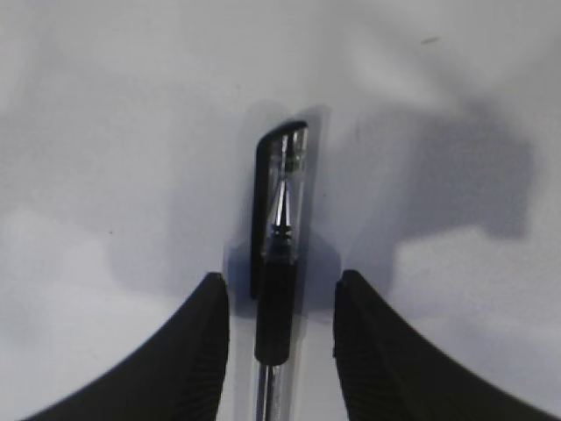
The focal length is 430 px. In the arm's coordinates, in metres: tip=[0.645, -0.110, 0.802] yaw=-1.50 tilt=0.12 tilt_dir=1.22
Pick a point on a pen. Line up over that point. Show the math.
Pen: pixel (278, 264)
Spot straight below the gripper: (278, 284)
Error right in the picture ≈ 0.000 m
Error up in the picture ≈ 0.007 m
Picture right, in the arm's axes = (cos(yaw), sin(yaw)) = (cos(-1.50), sin(-1.50)) = (0.071, -0.997)
Picture up, in the arm's axes = (-sin(yaw), cos(yaw)) = (0.997, 0.071)
Move = error right × picture right + error up × picture up = 0.000 × (0.071, -0.997) + 0.007 × (0.997, 0.071) = (0.007, 0.000) m
Goal = tip + move = (0.645, -0.110) + (0.007, 0.000) = (0.652, -0.110) m
Distance to move = √(0.007² + 0.000²) = 0.007 m
Lined up before moving (within 0.02 m)? 0.007 < 0.02, so yes
